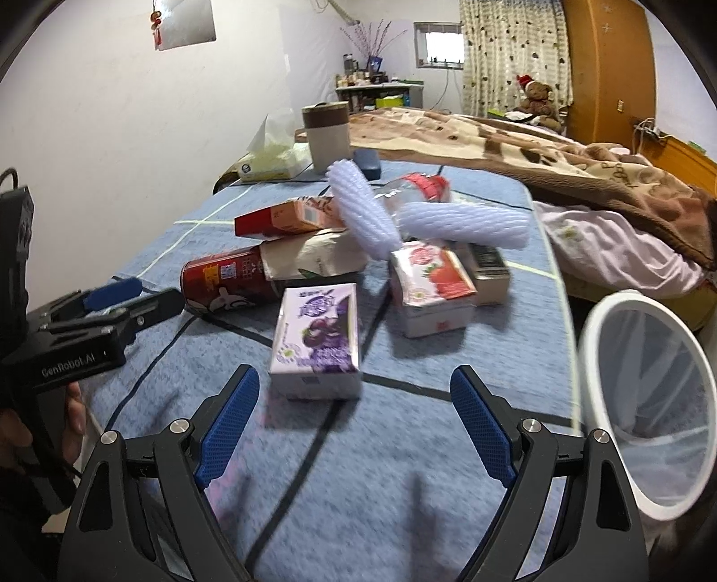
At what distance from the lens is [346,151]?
46.6 cm

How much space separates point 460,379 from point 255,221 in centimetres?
18.1

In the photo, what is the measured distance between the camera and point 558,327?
18.1cm

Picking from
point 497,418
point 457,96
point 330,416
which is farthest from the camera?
point 457,96

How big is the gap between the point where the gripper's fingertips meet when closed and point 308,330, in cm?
4.8

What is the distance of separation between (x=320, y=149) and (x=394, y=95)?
90.31 inches

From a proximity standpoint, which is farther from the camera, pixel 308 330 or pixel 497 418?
pixel 308 330

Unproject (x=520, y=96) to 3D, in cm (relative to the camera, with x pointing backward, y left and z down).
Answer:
(-165.3, -155.4, -184.1)

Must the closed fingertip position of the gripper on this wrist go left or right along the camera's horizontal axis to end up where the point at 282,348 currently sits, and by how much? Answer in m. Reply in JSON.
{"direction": "left", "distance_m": 0.042}

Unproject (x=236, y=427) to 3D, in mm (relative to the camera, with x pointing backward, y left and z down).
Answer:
(-87, 42, 48)

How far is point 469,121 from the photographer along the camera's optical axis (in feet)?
3.787

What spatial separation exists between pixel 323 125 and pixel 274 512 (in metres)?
0.521

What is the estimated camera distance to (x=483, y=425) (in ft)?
0.257

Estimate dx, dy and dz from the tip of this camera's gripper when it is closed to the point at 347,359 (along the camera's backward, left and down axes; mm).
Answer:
(-17, 3, -3)

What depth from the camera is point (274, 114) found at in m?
0.428

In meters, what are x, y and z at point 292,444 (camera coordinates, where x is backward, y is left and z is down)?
(-0.146, 0.035, 0.089)

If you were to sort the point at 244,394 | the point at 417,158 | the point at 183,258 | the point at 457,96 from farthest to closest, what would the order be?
the point at 457,96 → the point at 417,158 → the point at 183,258 → the point at 244,394

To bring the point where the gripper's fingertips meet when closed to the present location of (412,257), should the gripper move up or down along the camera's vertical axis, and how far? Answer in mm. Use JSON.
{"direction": "up", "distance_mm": 67}

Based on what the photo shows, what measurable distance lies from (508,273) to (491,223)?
0.041 meters

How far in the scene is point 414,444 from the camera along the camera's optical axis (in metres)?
0.140

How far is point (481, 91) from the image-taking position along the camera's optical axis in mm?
1803

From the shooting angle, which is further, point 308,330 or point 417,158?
point 417,158

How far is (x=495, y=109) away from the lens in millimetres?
1878

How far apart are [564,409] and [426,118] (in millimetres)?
1381

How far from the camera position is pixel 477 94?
1.830 meters

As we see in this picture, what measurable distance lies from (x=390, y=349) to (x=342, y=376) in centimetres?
5.7

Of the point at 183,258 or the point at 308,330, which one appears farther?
the point at 183,258
